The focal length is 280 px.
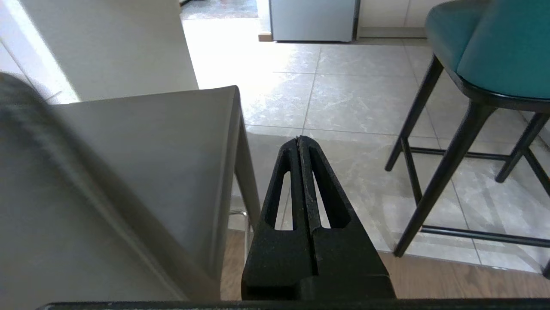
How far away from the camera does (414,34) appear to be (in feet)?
7.015

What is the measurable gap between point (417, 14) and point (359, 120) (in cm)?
124.3

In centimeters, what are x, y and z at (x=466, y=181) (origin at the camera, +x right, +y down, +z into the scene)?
(74.3, 10.4, 107.0)

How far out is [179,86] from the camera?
120.1 cm

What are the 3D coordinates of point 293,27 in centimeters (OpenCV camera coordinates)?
(13.4, -100.5, 218.7)

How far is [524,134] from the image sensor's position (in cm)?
88.9

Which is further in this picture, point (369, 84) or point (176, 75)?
point (369, 84)

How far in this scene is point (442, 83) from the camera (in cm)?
163.3

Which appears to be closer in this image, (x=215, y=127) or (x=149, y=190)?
(x=149, y=190)

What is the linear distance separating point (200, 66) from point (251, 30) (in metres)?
0.794

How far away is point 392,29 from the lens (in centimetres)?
214.6

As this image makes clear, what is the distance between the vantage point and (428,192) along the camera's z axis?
70.7 cm

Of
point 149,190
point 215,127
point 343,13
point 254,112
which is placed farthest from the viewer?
point 343,13

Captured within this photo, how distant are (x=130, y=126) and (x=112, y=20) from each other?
58.0 centimetres

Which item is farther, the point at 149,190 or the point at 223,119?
the point at 223,119

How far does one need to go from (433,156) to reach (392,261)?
1.835ft

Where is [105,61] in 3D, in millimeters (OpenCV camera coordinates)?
(-500, -271, 806)

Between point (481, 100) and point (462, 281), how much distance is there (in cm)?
55.6

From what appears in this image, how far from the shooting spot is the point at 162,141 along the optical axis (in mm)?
397

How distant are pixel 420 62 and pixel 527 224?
1273mm

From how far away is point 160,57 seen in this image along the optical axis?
104.8cm

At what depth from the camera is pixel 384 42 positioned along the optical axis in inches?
83.95

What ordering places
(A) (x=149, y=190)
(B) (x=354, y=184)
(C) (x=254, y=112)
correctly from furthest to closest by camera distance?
(C) (x=254, y=112) > (B) (x=354, y=184) > (A) (x=149, y=190)
